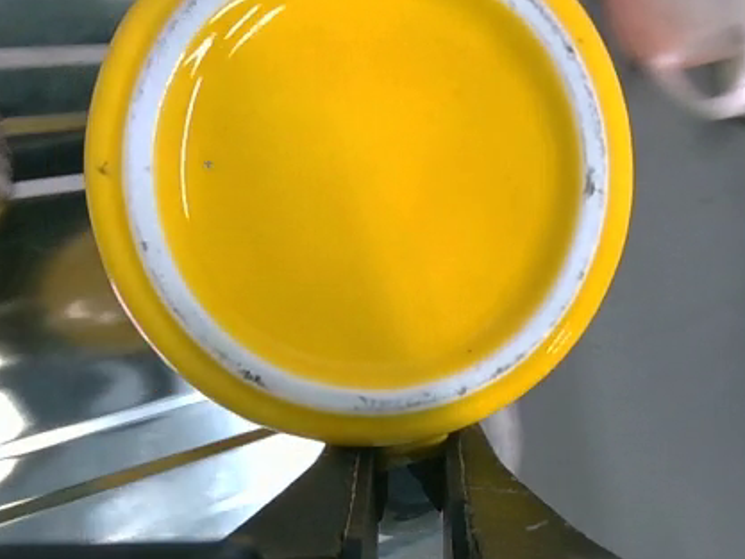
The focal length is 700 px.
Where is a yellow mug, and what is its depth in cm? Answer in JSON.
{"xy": [361, 172], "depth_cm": 10.0}
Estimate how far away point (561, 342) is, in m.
0.107
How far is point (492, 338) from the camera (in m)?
0.104
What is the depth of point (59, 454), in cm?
24.5
